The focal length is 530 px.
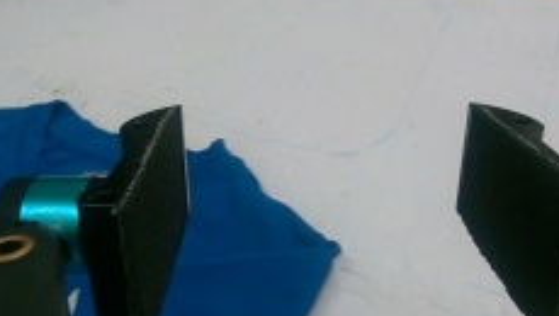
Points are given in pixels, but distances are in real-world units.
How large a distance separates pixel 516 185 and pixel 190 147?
23.4 centimetres

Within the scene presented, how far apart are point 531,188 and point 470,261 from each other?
0.155 metres

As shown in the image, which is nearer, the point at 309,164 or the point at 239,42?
the point at 309,164

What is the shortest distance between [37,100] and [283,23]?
182mm

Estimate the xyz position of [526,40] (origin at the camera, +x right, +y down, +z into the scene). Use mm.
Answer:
(157, -75, 336)

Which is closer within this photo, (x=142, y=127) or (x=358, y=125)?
(x=142, y=127)

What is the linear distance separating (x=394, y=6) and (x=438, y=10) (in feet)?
0.105

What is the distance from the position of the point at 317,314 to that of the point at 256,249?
4.0cm

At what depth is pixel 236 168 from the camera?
270 mm

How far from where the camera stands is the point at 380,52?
34.7cm

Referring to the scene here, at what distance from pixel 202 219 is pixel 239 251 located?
1.08 inches

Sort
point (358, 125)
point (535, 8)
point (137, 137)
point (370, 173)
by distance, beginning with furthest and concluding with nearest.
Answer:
point (535, 8) > point (358, 125) > point (370, 173) > point (137, 137)

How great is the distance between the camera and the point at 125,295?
7.8 centimetres

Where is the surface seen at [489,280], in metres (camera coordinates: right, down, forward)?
(0.087, 0.051, 0.220)

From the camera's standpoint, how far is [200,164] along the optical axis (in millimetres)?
281

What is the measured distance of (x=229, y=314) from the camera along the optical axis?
0.218 metres

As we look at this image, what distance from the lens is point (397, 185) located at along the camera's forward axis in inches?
10.35

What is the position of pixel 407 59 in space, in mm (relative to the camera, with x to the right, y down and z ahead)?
(81, -63, 337)

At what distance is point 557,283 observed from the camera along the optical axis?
7.8cm

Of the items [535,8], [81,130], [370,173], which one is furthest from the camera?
[535,8]

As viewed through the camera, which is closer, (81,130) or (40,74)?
(81,130)

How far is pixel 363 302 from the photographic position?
0.723ft

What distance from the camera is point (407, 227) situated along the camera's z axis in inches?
9.61
